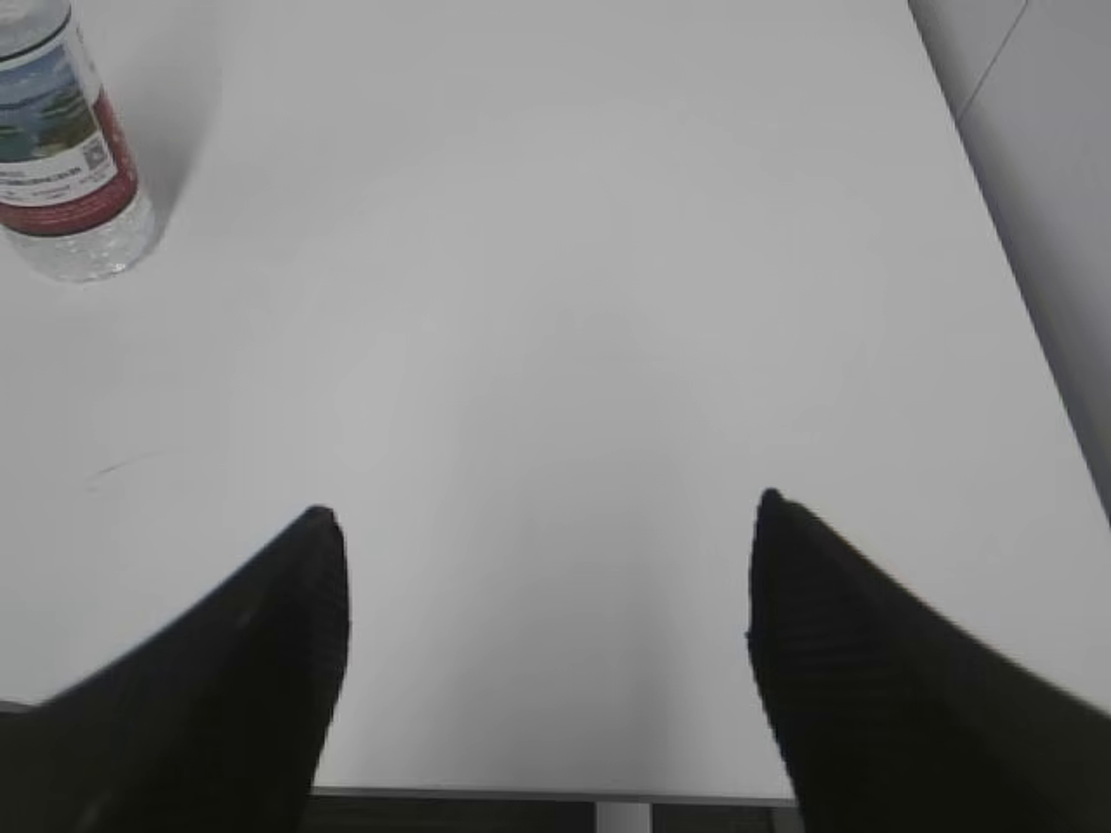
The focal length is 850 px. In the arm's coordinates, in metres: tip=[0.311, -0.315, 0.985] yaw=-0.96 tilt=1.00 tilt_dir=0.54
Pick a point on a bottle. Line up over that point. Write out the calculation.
Bottle: pixel (75, 207)
Spot straight below the gripper: (472, 788)
Error right in the picture ≈ -0.185 m
Error up in the picture ≈ 0.228 m
Picture right, in the arm's axes = (cos(yaw), sin(yaw)) = (cos(-0.96), sin(-0.96)) = (0.574, -0.819)
Picture up, in the arm's axes = (-sin(yaw), cos(yaw)) = (0.819, 0.574)
Move = error right × picture right + error up × picture up = -0.185 × (0.574, -0.819) + 0.228 × (0.819, 0.574) = (0.081, 0.282) m
New position = tip + move = (0.311, -0.315) + (0.081, 0.282) = (0.392, -0.033) m
Distance to move = √(0.081² + 0.282²) = 0.293 m
Lined up to begin with (within 0.02 m)? 0.293 ≥ 0.02, so no
